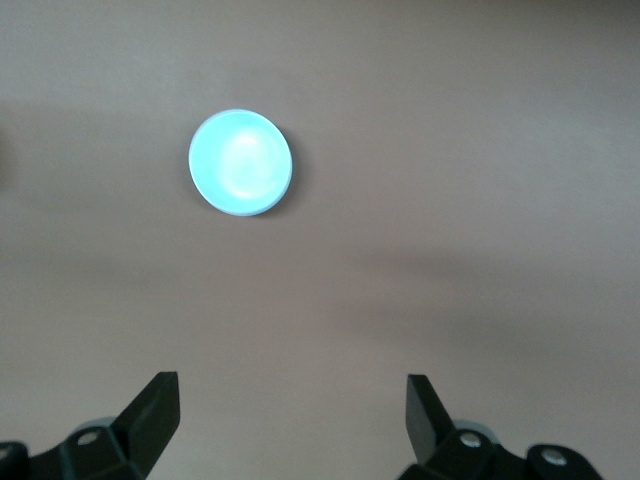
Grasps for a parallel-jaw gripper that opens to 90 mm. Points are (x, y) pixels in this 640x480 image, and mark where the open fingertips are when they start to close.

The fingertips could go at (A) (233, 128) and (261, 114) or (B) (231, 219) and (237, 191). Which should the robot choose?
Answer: B

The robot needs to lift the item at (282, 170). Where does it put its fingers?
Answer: [[246, 137], [248, 105]]

